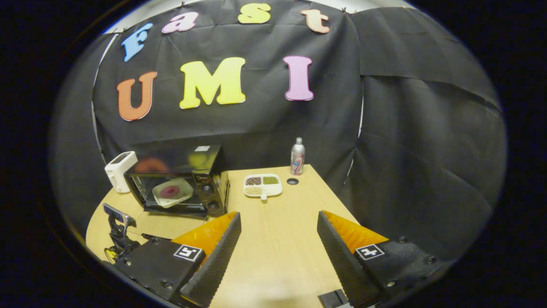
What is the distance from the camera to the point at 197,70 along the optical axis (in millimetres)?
584

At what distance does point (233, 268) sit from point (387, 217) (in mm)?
815

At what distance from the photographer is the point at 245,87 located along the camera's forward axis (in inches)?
25.98

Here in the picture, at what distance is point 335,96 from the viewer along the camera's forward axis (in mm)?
738

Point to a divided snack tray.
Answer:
(262, 185)

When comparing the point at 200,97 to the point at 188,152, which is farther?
the point at 200,97

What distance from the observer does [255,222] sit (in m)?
0.437

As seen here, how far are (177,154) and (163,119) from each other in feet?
0.934

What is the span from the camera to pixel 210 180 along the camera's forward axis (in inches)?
15.00

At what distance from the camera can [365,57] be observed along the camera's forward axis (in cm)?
61.2

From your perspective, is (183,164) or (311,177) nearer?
(183,164)

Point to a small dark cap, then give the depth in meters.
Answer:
[293,181], 0.656 meters

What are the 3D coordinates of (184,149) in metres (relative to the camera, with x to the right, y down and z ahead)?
(-0.352, -0.020, 0.533)

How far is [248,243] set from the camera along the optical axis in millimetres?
353

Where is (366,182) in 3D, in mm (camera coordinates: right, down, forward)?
(567, 196, 799)

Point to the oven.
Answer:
(179, 180)

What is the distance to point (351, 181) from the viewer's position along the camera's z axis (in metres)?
0.930

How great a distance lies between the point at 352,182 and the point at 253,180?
682 mm

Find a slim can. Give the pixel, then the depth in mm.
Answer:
[297,157], 681 mm

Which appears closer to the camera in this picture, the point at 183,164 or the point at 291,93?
the point at 183,164

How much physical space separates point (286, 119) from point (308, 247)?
63.4 cm
